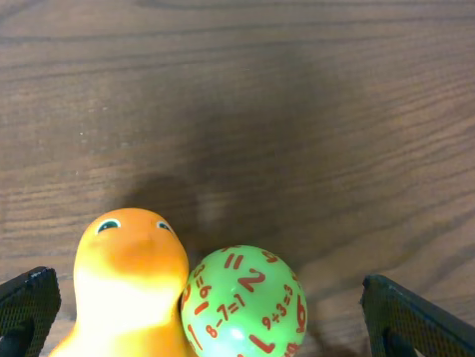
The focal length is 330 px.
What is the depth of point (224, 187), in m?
0.225
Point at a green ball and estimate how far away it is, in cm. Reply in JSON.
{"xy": [244, 315], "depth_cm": 14.4}
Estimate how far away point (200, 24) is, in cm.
25.8
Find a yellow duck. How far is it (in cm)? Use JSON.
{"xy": [132, 261], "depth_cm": 15.3}
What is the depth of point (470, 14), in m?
0.257
